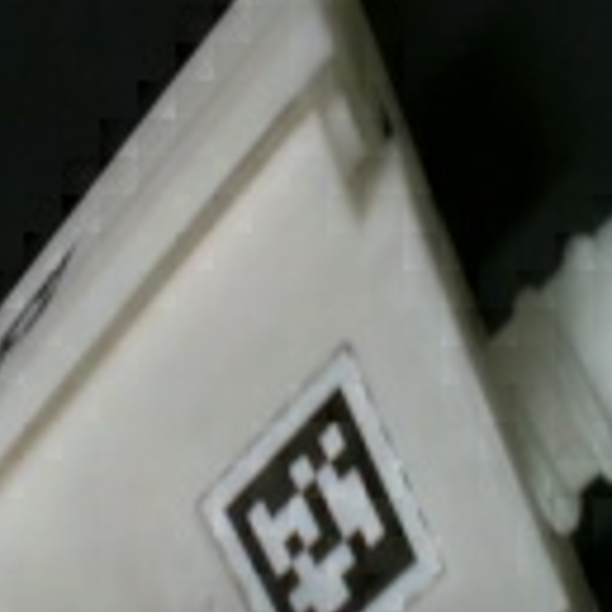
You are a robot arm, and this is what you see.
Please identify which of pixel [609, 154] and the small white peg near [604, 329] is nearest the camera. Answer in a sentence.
The small white peg near [604, 329] is closer to the camera.
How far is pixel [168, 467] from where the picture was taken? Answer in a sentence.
I'd estimate 10.4 centimeters.
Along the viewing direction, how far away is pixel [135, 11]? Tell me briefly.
14.5 centimeters from the camera.
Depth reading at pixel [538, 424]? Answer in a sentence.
It's about 11.7 centimeters away.
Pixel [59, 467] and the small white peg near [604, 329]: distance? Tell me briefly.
Looks like 8.2 centimeters.
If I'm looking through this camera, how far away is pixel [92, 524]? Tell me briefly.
10.6 centimeters from the camera.
